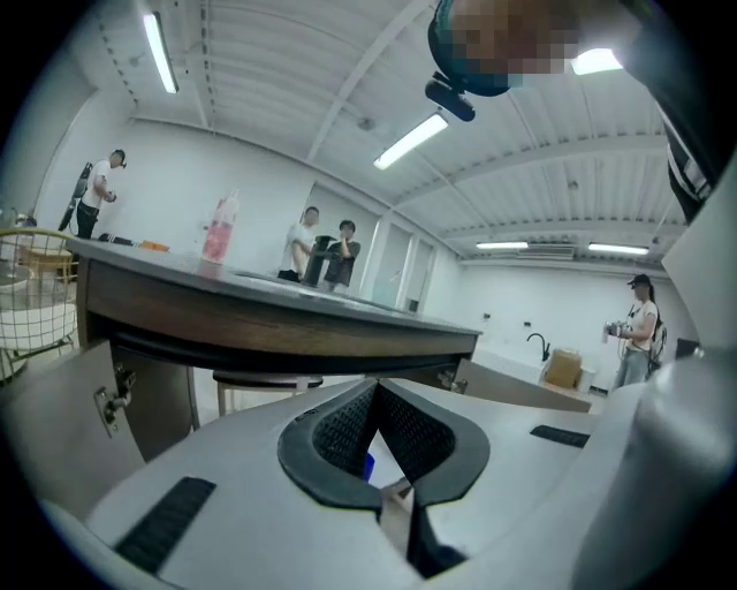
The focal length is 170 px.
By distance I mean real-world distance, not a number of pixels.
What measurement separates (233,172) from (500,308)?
617.2cm

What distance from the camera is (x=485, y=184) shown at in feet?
6.90

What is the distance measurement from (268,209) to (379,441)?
10.348ft

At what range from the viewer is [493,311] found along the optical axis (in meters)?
3.92

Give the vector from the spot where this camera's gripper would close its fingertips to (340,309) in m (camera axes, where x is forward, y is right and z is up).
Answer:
(0.083, -0.042, 0.035)

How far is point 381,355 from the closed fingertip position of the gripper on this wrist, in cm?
14.6

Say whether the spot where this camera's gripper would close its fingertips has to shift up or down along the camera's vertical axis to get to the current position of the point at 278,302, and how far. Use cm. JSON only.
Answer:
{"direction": "up", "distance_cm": 4.4}

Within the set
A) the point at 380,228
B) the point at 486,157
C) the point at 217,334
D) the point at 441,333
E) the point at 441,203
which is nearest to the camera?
the point at 217,334

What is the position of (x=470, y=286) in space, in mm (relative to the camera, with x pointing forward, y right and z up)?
(4569, 2847, 190)

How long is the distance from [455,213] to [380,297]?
2.35 m

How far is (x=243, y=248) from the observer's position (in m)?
2.29

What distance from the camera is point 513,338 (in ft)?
11.12

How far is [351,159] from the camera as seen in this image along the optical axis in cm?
242.7

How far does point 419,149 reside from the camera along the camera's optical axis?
6.238ft

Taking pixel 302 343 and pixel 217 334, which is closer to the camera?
pixel 217 334

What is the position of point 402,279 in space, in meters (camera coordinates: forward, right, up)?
(3.916, 0.726, 0.311)

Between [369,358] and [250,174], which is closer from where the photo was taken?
[369,358]

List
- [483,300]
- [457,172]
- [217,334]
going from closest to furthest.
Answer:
1. [217,334]
2. [457,172]
3. [483,300]

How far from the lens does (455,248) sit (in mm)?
4455

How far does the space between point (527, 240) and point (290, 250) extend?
14.815 ft

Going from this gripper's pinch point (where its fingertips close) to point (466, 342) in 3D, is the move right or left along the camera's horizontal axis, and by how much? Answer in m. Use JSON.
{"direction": "right", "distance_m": 0.240}

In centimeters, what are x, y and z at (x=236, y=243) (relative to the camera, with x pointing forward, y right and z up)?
(222.3, -204.5, 75.4)

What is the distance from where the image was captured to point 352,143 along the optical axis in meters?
2.07

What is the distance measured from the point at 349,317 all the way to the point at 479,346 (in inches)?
63.25

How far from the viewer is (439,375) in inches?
19.19

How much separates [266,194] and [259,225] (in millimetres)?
534

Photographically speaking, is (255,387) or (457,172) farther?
(457,172)
